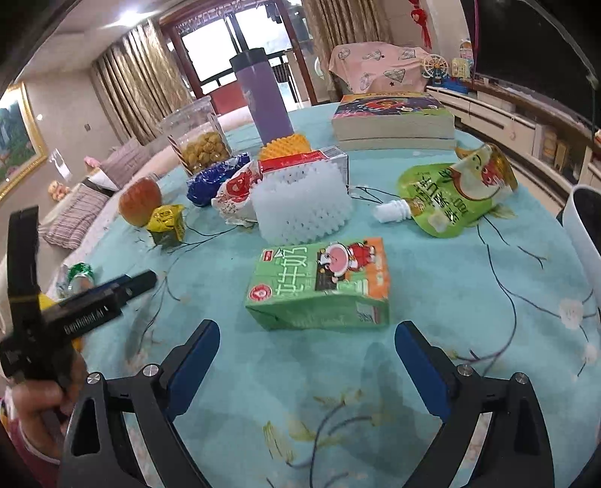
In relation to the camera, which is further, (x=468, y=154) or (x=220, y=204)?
(x=220, y=204)

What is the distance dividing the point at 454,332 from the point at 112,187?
2.280 m

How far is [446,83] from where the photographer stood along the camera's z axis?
1168mm

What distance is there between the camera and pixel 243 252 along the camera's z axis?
207mm

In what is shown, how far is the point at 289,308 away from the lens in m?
0.124

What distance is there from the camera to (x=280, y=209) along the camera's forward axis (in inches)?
6.81

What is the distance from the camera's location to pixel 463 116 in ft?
3.743

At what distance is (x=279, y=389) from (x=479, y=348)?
11.5 cm

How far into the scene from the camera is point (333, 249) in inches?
5.34

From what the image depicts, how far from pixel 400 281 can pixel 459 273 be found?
43 mm

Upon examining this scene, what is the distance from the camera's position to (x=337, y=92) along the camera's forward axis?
2121mm

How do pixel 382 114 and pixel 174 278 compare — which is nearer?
pixel 174 278

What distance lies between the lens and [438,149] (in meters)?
0.243

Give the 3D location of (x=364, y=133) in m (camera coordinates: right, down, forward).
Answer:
(0.079, -0.168, 0.274)

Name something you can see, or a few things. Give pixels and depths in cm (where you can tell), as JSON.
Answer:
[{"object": "teal flowered tablecloth", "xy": [451, 285], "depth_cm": 12.6}, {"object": "green spouted drink pouch", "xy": [451, 193], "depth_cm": 15.5}, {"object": "white foam fruit net", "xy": [302, 203]}, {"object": "green rectangular milk carton", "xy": [319, 287], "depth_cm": 12.0}]

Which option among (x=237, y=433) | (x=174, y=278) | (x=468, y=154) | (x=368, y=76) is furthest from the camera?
(x=368, y=76)

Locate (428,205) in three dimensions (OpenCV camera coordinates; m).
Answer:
(0.096, -0.041, 0.161)

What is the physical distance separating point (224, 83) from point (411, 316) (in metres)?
4.049
